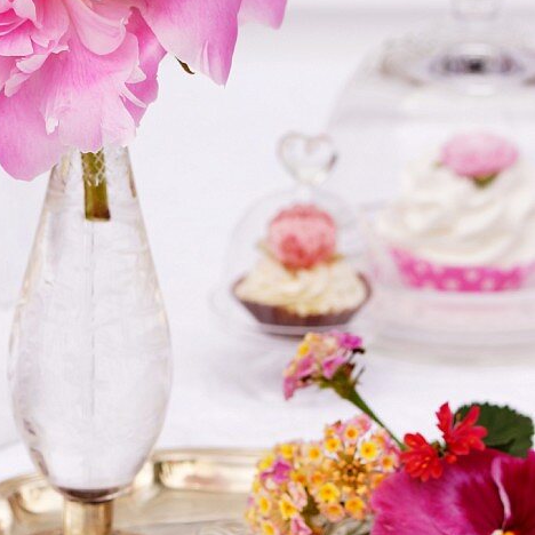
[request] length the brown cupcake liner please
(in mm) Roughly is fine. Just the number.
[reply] 48
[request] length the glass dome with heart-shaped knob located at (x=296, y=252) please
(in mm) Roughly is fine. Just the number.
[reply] 86
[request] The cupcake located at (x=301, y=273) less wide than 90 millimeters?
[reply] Yes
